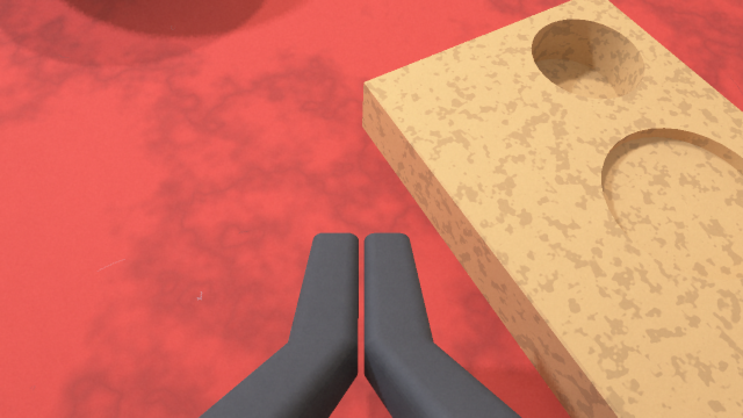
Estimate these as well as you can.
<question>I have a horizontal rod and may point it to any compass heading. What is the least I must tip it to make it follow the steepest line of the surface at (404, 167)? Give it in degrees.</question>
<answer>90</answer>
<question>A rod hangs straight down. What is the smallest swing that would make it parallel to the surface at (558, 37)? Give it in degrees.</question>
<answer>0</answer>
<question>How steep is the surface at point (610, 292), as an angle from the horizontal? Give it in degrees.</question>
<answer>0</answer>
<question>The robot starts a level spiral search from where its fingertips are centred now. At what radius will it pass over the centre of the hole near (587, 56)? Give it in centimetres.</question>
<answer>9.4</answer>
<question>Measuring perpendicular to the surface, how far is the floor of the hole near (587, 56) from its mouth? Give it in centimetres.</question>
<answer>1.6</answer>
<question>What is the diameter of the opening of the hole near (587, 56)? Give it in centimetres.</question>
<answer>3.2</answer>
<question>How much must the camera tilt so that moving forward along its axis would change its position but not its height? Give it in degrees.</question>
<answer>60</answer>
